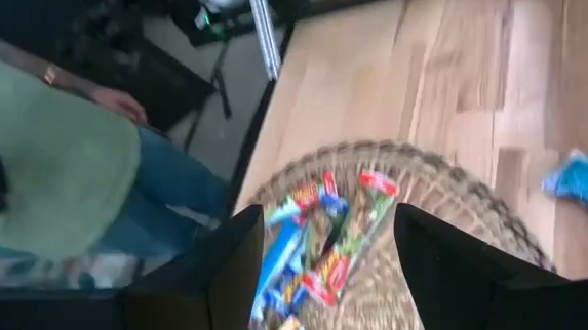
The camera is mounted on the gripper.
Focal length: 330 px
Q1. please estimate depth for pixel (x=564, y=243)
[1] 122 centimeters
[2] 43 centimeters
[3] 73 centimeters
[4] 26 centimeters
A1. 4

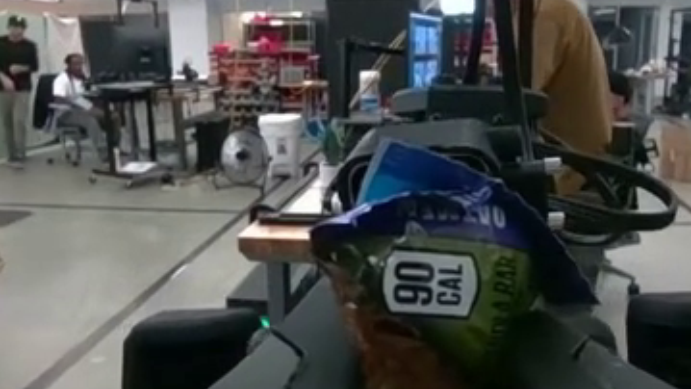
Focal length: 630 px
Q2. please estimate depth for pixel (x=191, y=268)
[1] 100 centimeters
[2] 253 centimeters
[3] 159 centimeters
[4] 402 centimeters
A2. 4

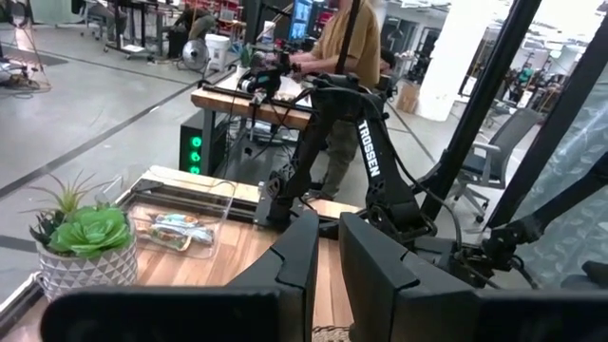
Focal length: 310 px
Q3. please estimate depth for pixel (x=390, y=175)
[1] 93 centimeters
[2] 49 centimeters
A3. 2

